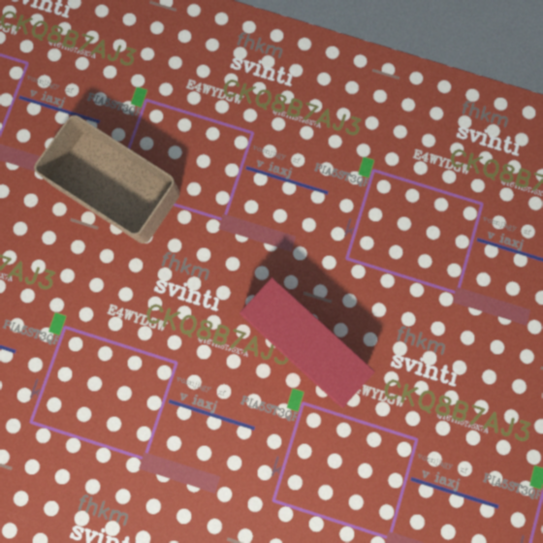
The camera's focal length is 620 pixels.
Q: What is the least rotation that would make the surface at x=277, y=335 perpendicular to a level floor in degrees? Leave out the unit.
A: 90
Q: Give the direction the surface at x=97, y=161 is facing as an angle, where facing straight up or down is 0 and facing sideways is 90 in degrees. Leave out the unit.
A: 0
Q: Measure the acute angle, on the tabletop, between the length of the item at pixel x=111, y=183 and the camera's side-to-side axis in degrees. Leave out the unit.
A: 33
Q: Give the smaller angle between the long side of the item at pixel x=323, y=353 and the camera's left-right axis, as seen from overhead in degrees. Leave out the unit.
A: 43
